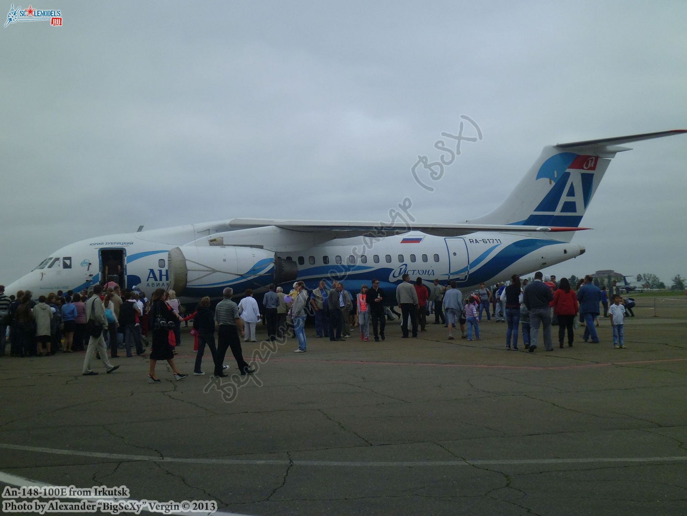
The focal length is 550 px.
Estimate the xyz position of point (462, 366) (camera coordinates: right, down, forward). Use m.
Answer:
(2.37, 2.15, 10.91)

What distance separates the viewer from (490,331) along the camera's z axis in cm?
1869

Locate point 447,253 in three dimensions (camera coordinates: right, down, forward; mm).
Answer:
(4205, -183, 22125)

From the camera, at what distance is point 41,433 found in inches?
248

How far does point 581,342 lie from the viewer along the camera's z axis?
14492 millimetres

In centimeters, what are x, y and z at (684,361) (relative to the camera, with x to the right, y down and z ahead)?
(674, 205, 1079)

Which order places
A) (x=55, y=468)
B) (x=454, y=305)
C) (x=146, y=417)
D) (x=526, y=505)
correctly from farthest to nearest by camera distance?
(x=454, y=305) → (x=146, y=417) → (x=55, y=468) → (x=526, y=505)

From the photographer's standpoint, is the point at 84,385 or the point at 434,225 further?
the point at 434,225

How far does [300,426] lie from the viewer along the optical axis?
650 cm

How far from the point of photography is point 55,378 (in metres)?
10.2

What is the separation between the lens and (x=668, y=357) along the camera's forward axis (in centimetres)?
1145

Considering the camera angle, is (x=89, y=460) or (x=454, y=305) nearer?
(x=89, y=460)

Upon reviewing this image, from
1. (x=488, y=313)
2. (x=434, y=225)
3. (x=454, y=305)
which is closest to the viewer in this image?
(x=454, y=305)

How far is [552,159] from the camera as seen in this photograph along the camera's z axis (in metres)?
22.4

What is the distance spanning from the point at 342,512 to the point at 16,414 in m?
5.41

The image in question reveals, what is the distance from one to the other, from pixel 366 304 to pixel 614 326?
21.5 feet

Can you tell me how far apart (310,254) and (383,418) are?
1392cm

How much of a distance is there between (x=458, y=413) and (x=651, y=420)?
2.28 m

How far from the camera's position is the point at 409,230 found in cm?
1903

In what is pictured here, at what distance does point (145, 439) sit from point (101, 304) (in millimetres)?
6055

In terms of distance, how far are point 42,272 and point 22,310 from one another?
13.4ft

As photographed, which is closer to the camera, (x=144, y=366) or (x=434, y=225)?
(x=144, y=366)

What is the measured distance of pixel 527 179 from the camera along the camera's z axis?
74.4 feet
